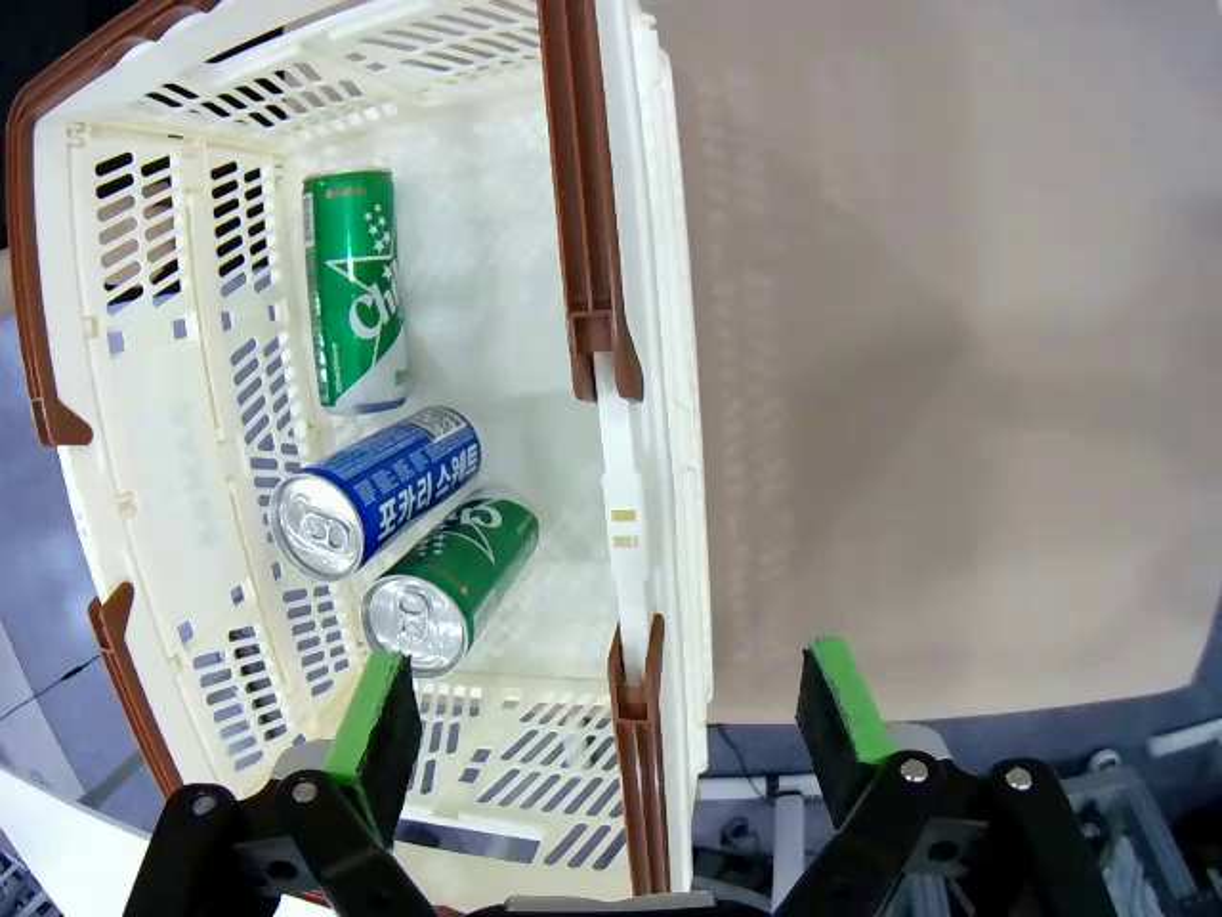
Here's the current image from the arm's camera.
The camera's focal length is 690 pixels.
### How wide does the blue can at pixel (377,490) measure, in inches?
roughly 1.9 inches

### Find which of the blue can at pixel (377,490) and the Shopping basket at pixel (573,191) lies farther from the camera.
the blue can

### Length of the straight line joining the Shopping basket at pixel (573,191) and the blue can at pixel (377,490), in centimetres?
roughly 18.6 centimetres

